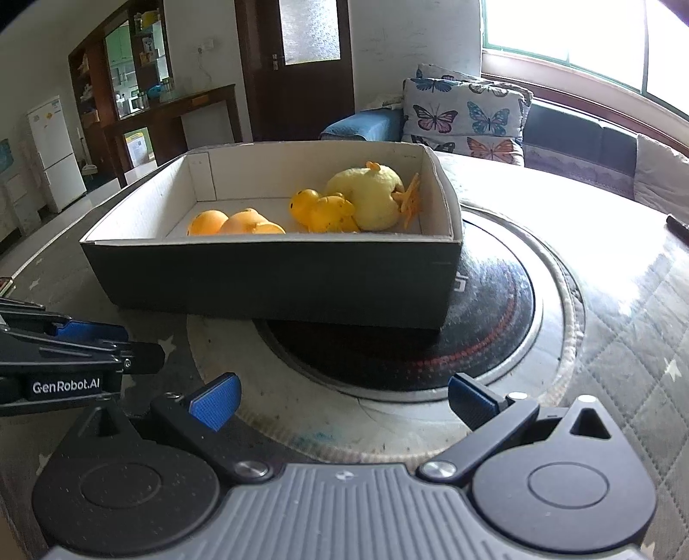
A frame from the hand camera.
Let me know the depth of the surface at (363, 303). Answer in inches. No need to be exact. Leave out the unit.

8

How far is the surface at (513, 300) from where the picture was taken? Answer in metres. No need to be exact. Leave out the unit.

0.23

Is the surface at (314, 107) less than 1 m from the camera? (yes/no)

no

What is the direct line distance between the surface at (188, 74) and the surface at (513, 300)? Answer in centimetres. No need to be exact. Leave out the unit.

291

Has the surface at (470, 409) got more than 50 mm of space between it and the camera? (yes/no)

yes

